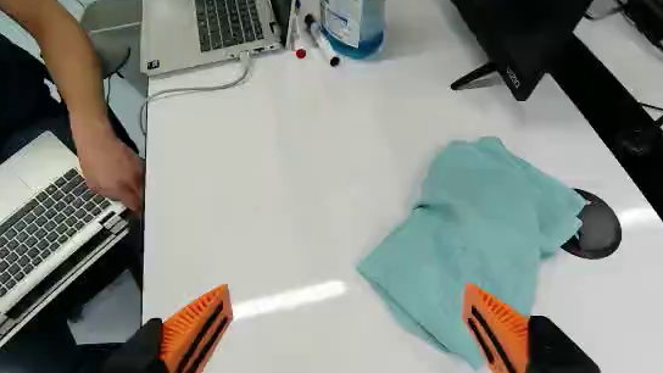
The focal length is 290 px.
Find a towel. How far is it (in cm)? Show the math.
Pixel: (477, 251)
Endpoints: (413, 205), (535, 291)
Size in the image = √((535 - 413)² + (291 - 205)²) = 149 px
Real size ≈ 15.1 cm
Distance from the camera = focal length × real size / size in the image = 290 × 15.1 / 149 = 29.4 cm
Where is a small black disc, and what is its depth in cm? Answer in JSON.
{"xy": [595, 226], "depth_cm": 33.6}
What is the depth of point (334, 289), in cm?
31.6
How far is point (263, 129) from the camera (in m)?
0.408
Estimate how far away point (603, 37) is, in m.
0.461
